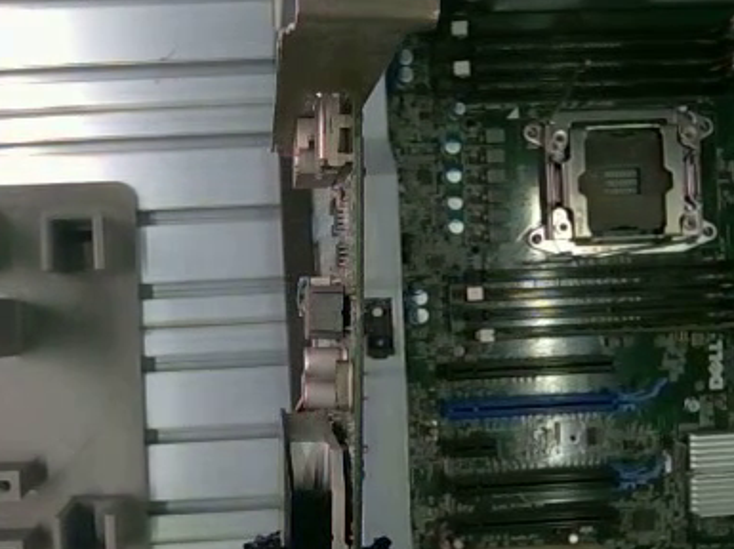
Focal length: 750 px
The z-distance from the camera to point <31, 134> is 39.7 cm.
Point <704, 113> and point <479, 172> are 12.6 cm apart.
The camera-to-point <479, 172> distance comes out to 40.8 cm.
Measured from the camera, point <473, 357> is 40.4 cm away.
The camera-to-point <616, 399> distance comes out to 41.2 cm.
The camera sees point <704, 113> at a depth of 42.7 cm.
